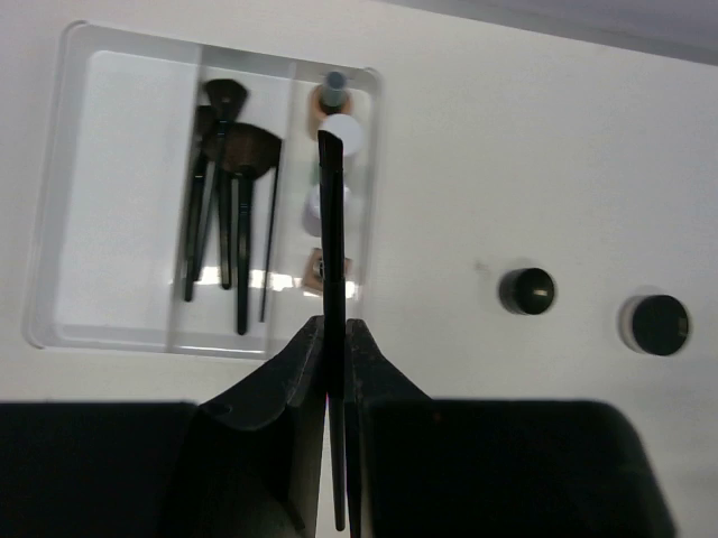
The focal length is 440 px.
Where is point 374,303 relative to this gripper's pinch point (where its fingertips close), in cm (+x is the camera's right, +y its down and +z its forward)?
(2.4, 0.8, 26.7)

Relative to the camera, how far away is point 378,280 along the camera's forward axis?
41.9cm

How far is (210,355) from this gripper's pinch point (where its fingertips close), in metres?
0.275

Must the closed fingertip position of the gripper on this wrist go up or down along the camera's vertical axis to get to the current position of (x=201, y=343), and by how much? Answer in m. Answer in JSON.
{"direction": "down", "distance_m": 0.043}

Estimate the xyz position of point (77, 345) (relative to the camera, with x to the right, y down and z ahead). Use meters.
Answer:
(-0.239, 0.060, 0.375)

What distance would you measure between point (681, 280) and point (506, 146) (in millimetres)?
241

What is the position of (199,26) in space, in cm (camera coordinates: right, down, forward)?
(-14.6, -23.6, 40.8)

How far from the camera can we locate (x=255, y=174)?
397 mm

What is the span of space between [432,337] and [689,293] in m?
0.292

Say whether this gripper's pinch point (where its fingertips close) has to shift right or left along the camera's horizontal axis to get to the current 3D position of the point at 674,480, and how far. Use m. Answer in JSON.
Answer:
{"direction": "right", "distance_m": 0.028}

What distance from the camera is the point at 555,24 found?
0.476m

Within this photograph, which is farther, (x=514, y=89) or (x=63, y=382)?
(x=514, y=89)

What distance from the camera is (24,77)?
0.384 m

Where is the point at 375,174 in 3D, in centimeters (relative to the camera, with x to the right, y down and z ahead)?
(2.0, -9.9, 42.3)

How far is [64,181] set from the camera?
0.377m

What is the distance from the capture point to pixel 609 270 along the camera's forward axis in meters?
0.454

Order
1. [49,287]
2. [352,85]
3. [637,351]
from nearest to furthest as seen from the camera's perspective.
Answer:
[49,287], [352,85], [637,351]

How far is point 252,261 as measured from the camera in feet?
1.303

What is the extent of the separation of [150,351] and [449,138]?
0.345 m

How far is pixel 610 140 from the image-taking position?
46.4cm

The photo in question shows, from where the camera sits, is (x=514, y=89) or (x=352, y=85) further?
(x=514, y=89)

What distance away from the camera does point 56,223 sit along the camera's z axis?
37.4 centimetres

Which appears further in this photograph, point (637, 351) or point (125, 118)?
point (637, 351)

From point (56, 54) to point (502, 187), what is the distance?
1.424 feet

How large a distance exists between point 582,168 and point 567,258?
0.098 meters

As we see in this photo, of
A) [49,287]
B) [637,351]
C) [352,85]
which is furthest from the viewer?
[637,351]

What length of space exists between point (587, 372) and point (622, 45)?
1.193 feet
